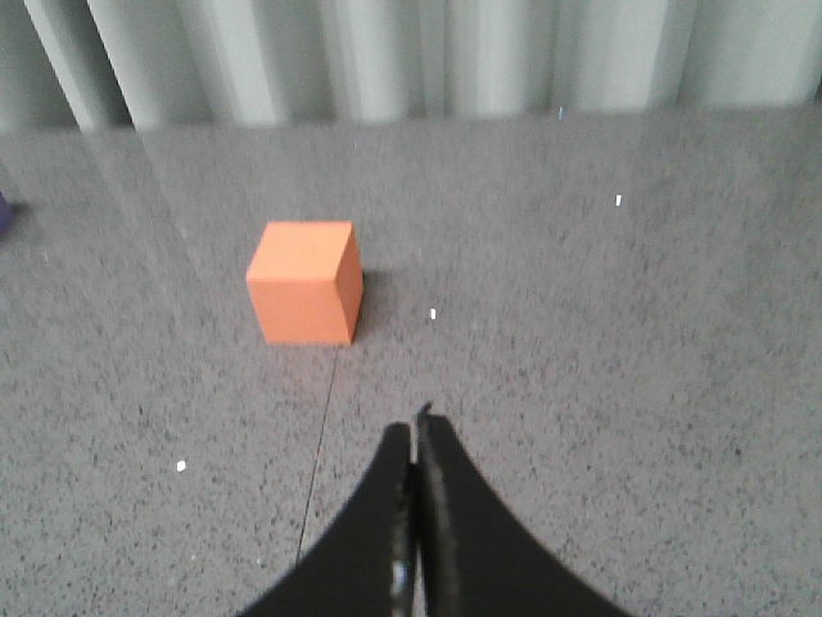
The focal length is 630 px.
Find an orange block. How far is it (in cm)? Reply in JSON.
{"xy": [303, 277], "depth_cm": 39.9}
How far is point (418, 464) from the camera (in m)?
0.097
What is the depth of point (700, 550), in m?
0.317
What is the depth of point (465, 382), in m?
0.404
